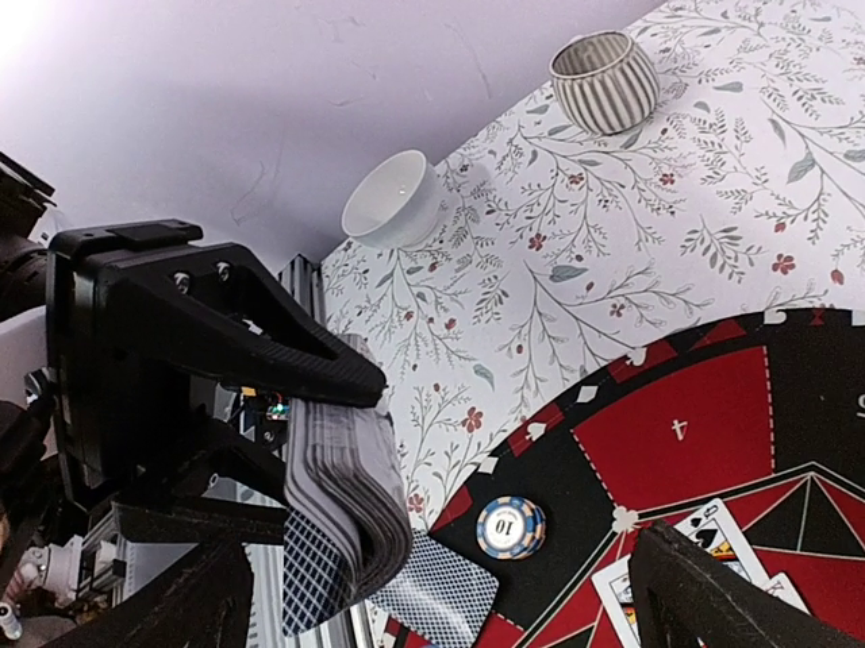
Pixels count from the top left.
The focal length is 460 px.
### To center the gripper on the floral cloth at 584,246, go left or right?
right

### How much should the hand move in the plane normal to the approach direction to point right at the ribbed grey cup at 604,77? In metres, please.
Move the gripper 0.144 metres to the right and 0.132 metres up.

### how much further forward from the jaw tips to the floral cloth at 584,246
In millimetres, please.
285 millimetres.

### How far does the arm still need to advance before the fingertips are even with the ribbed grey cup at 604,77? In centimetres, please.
Close to 32.8 centimetres.

